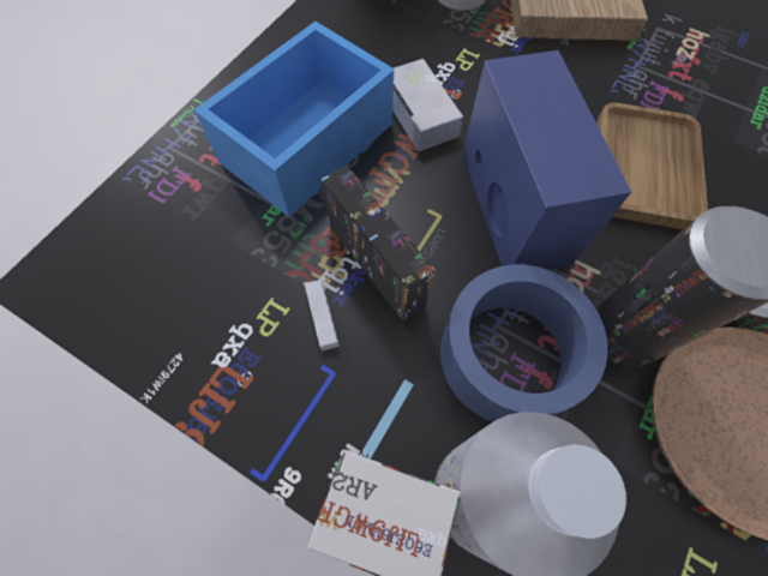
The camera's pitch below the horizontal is 65 deg.
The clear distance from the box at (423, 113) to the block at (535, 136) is 0.02m.
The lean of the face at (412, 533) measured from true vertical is 90 deg.
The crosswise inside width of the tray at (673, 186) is 0.08m.
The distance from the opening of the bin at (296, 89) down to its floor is 0.05m.
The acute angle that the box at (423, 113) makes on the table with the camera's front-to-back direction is 26 deg.
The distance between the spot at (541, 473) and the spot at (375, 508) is 0.06m.
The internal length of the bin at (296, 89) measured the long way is 0.12m.
